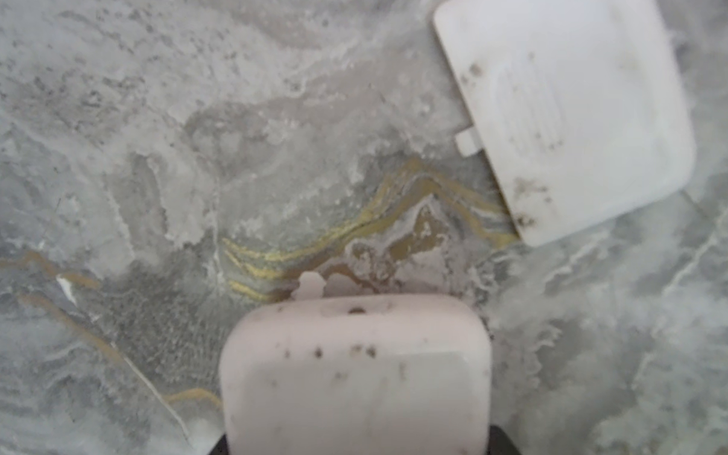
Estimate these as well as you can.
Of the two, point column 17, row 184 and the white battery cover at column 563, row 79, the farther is point column 17, row 184.
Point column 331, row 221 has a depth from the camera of 90 mm.
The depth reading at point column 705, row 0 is 73 mm.
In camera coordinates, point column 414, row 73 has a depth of 81 mm.
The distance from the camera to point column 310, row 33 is 82 mm.
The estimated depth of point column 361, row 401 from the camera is 76 mm.
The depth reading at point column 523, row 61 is 75 mm.
